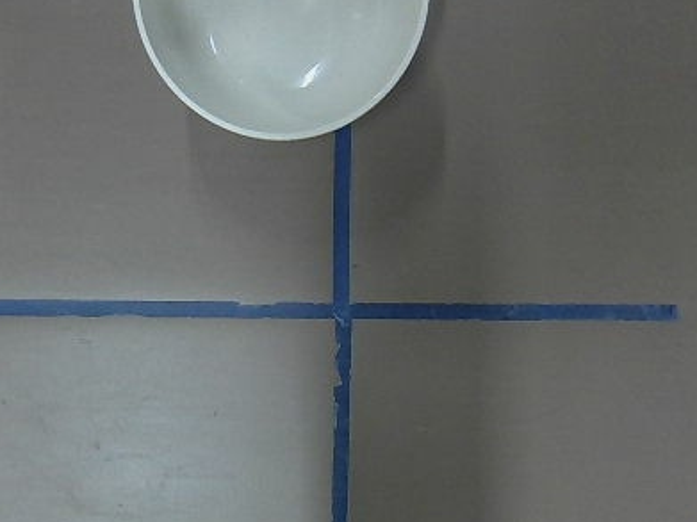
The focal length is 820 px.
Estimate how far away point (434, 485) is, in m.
0.523
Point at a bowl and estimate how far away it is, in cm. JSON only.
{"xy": [278, 32], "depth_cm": 48.9}
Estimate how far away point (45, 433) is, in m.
0.515
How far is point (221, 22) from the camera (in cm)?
48.8
